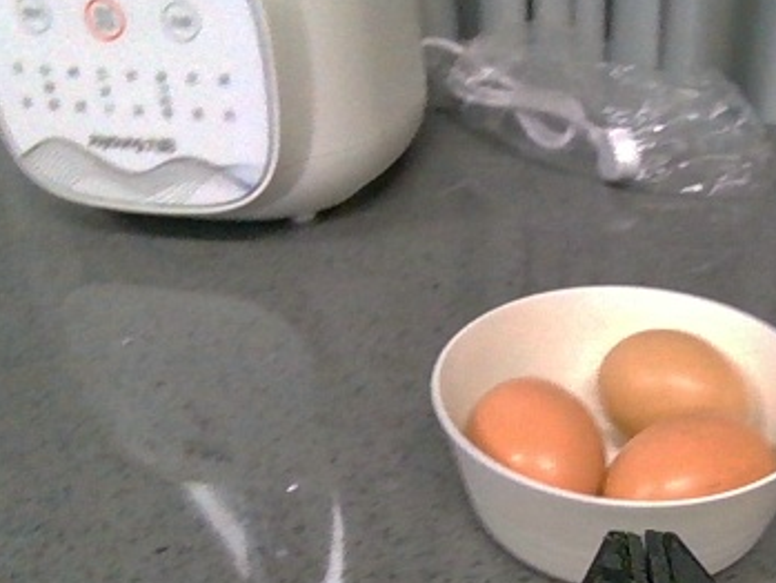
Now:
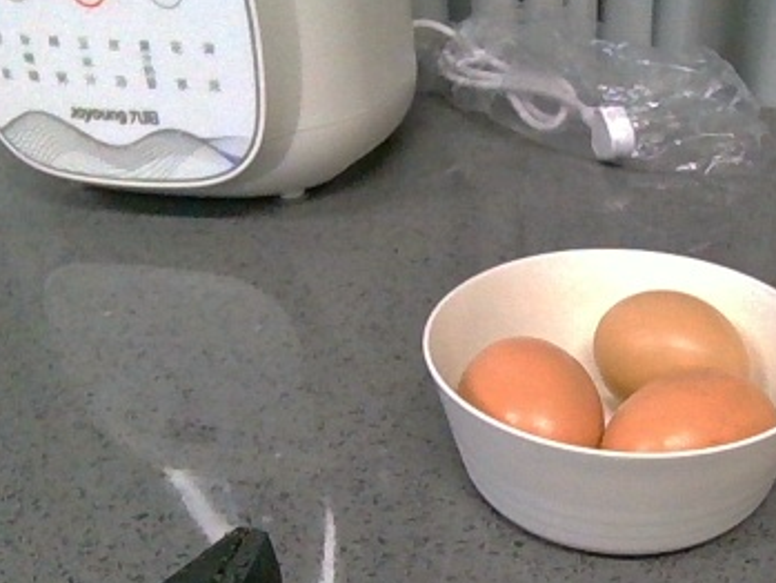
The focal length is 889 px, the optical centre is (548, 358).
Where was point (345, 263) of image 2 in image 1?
[356, 289]
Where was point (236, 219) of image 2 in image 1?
[250, 242]
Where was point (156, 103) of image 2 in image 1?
[173, 132]
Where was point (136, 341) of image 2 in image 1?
[154, 370]
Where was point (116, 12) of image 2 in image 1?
[134, 44]
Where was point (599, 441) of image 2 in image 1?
[600, 485]
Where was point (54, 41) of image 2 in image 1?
[73, 72]
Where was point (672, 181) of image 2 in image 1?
[677, 202]
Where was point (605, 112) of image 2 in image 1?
[612, 134]
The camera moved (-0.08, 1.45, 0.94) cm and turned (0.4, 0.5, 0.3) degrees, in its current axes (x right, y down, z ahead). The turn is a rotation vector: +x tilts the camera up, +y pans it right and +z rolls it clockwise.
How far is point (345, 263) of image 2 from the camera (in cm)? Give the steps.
Same point in image 1: (356, 289)
Lens distortion: small
Corrected for the turn = (356, 289) rotated by (-0.4, -0.5, -0.3) degrees = (348, 296)
Shift in y = 296 - 263 = 33 px
Pixels from centre = 296 - 358 = -62 px
Depth = (focal length · move down - pixels from centre · move ahead) / shift = (889 · 1.45 - (-62) · 0.94) / 33 = (1289.05 - (-58.28)) / 33 = 1347.33 / 33 = 40.8 cm
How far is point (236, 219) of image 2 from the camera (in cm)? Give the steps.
Same point in image 1: (250, 242)
Lens distortion: small
Corrected for the turn = (250, 242) rotated by (-0.4, -0.5, -0.3) degrees = (241, 250)
Shift in y = 250 - 219 = 31 px
Pixels from centre = 250 - 358 = -108 px
Depth = (focal length · move down - pixels from centre · move ahead) / shift = (889 · 1.45 - (-108) · 0.94) / 31 = (1289.05 - (-101.52)) / 31 = 1390.57 / 31 = 44.9 cm
